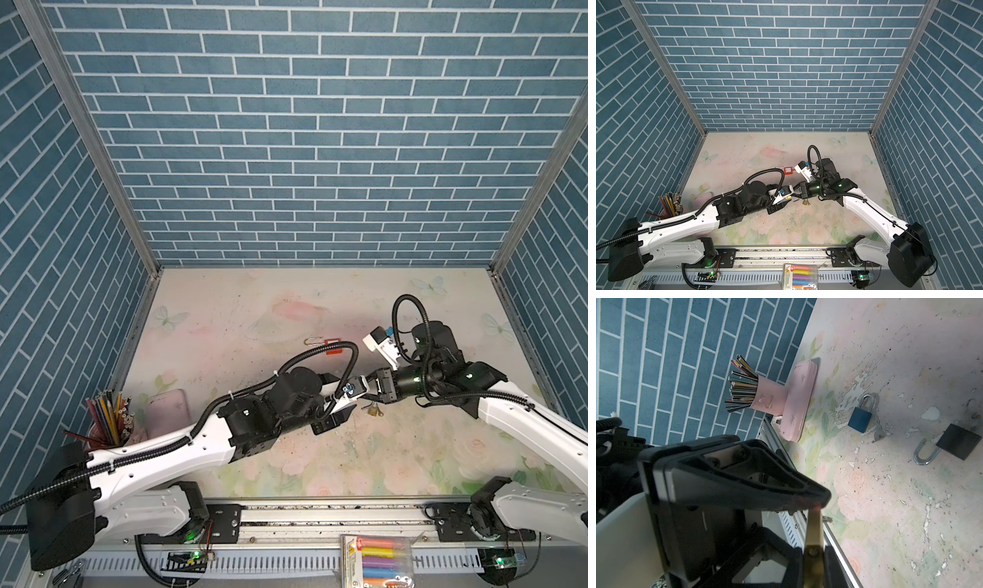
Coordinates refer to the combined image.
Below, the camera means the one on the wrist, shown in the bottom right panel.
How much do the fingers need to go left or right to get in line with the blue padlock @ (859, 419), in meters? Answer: Right by 0.088 m
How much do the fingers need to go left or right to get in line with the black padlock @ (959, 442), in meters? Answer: Right by 0.167 m
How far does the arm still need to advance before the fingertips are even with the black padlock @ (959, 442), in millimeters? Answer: 123 mm
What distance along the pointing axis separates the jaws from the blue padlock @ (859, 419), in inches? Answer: 9.8 in
